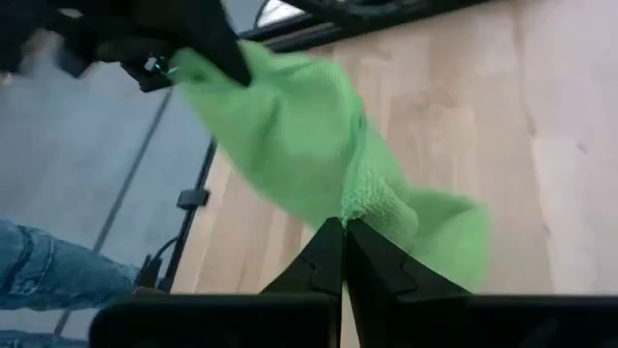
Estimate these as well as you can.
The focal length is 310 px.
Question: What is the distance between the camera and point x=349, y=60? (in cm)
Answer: 46.8 cm.

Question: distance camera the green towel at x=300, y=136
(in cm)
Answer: 17.8 cm.

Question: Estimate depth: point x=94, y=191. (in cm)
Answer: 229.5 cm.

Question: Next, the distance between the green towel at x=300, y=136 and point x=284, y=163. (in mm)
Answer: 19 mm.

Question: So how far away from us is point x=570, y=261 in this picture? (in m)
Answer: 0.248 m.

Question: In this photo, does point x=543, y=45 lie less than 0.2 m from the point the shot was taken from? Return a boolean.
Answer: False

